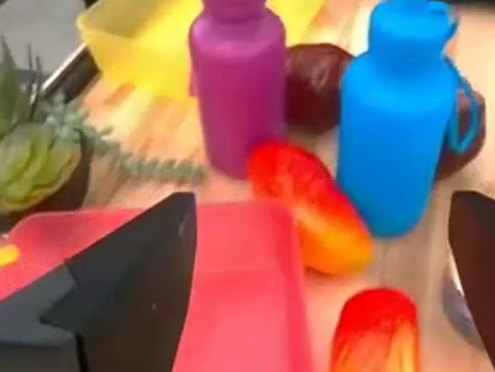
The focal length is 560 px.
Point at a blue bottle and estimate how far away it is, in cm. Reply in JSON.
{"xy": [403, 81], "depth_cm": 34.2}
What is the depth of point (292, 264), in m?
0.364
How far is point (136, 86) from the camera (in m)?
0.563
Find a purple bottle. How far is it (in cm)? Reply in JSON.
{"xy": [235, 36], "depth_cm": 38.8}
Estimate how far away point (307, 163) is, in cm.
42.0
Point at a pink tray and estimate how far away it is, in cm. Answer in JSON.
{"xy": [242, 369], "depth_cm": 35.4}
